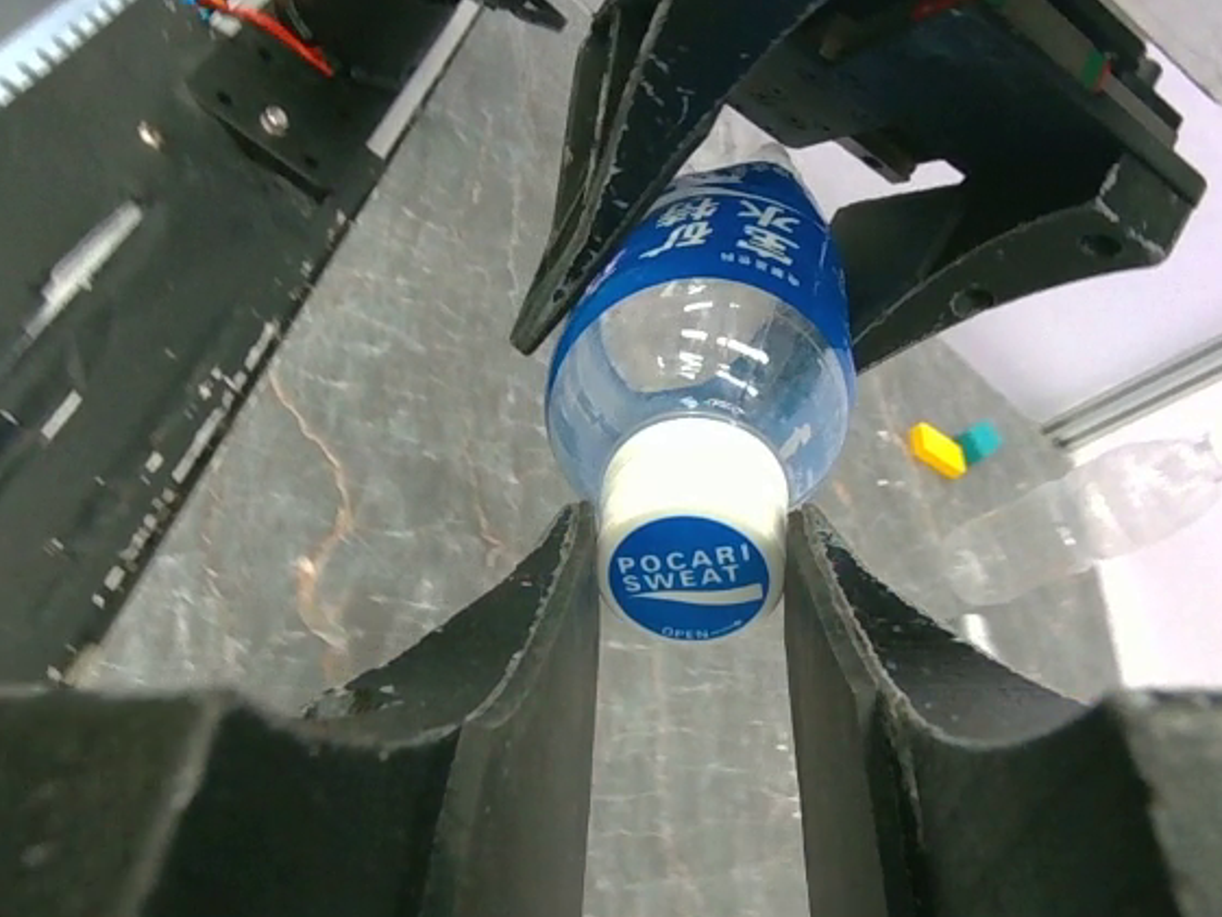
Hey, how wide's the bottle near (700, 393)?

5.8 centimetres

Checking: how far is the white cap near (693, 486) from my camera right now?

13.6 centimetres

